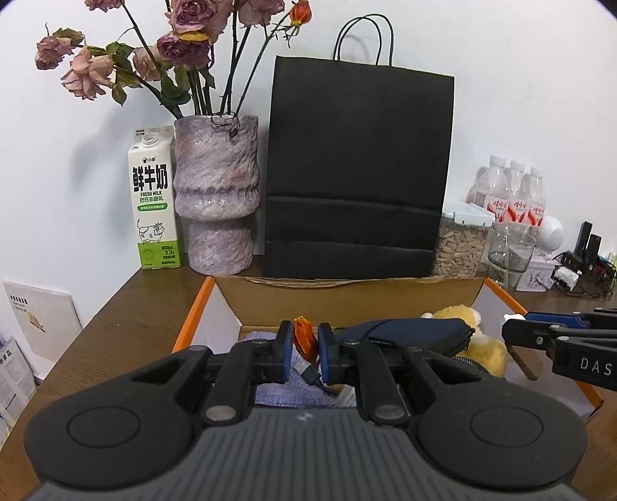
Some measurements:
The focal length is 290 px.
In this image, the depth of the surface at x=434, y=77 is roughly 31.0 cm.
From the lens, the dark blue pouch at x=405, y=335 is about 19.6 cm away.
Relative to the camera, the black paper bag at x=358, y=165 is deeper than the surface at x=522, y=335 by 22.4 cm.
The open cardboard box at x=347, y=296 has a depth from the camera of 30.9 cm.
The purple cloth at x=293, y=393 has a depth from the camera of 18.0 cm.
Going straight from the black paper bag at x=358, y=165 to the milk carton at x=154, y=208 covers 31.8 cm.
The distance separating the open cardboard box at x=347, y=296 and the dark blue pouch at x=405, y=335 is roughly 11.7 cm.
